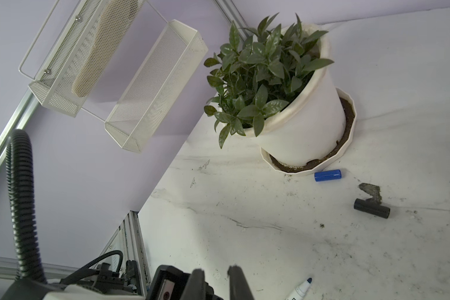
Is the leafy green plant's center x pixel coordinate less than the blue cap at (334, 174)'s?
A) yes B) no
A
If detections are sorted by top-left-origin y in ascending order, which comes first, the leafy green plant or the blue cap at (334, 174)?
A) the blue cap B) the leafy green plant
B
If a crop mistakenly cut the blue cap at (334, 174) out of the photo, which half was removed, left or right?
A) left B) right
B
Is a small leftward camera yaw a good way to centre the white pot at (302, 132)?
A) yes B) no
B
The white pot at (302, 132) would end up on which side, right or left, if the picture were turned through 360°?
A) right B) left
A
